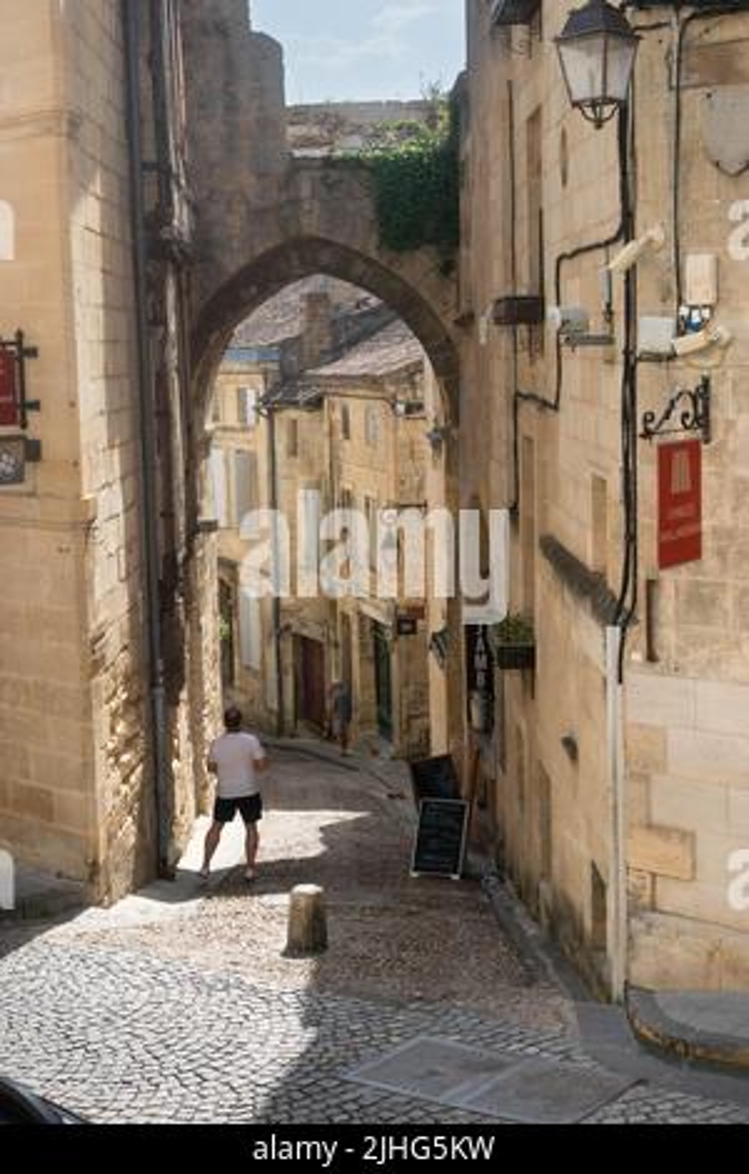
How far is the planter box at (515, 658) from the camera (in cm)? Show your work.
Edge pixels: (495, 656), (535, 656)
True span ≈ 30.2 cm
Span in pixels = 535 - 495 = 40 px
Focal length ≈ 1780 px
Distance = focal length · true span / span in pixels = 1780 · 30.2 / 40 = 1343.9 cm
